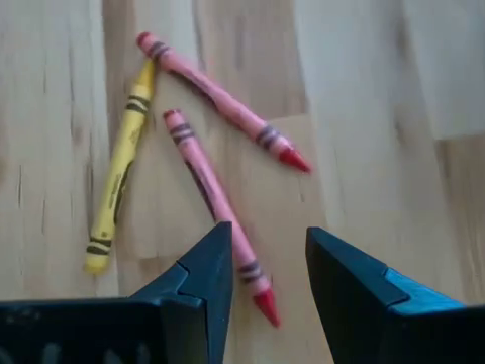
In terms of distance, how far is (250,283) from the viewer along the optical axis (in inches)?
4.86

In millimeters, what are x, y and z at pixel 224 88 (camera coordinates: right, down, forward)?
(-8, -40, 140)

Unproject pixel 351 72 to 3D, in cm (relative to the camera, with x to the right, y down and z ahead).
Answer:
(4.4, -4.4, 13.1)

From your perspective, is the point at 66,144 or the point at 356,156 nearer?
the point at 356,156

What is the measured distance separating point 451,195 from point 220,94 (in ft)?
0.32

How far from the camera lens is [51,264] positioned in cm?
14.3

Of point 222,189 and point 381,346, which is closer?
point 381,346

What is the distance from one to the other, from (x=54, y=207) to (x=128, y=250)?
4.1 cm

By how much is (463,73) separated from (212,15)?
0.10 metres

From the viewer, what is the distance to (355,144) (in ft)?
0.42

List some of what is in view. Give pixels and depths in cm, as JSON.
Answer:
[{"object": "yellow crayon", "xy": [119, 182], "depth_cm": 13.6}]

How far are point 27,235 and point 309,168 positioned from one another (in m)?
0.13

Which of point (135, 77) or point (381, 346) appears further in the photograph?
point (135, 77)

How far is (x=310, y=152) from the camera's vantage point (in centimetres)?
13.0

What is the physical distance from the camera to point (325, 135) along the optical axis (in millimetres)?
129

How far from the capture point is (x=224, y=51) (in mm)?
141

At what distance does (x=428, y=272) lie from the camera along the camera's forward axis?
4.60 inches

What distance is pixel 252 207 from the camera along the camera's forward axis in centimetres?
13.1
